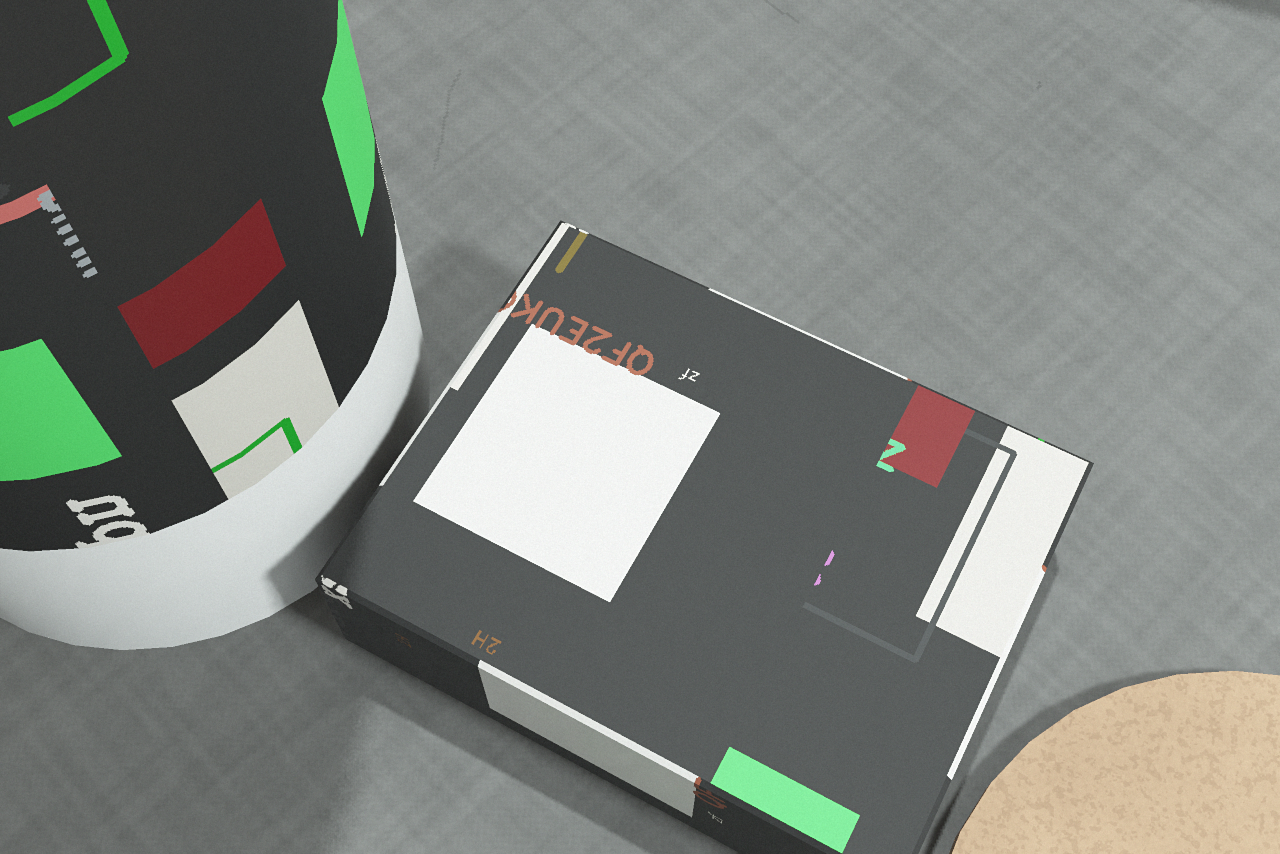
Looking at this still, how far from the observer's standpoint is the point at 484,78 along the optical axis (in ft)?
0.939

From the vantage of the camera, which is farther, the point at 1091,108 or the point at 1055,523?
the point at 1091,108

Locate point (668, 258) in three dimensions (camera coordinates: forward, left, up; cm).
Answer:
(26.8, -0.5, 3.0)

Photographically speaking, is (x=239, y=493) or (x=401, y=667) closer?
(x=239, y=493)

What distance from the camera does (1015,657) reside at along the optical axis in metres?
0.234

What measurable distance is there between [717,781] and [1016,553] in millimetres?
54

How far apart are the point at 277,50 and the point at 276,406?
5.3cm

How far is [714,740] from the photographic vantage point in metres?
0.201

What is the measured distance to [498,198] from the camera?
274 mm

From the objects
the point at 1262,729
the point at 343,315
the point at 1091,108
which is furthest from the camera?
the point at 1091,108

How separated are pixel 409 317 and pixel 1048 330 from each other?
0.359ft

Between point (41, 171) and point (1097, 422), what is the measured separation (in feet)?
0.576

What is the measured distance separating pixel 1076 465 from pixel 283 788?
126mm

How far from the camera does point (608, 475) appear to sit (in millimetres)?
219

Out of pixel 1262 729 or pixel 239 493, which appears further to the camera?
pixel 1262 729

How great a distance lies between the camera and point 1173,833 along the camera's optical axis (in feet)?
0.716

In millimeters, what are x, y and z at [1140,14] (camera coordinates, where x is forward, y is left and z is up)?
(294, -97, 80)

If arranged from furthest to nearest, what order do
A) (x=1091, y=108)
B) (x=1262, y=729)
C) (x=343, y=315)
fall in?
1. (x=1091, y=108)
2. (x=1262, y=729)
3. (x=343, y=315)

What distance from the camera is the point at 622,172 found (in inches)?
10.88

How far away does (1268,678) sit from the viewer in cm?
22.9

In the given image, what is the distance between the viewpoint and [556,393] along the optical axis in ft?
0.738

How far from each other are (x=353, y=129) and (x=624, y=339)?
0.059m

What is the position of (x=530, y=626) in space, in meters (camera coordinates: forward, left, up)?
(0.208, 0.015, -0.027)
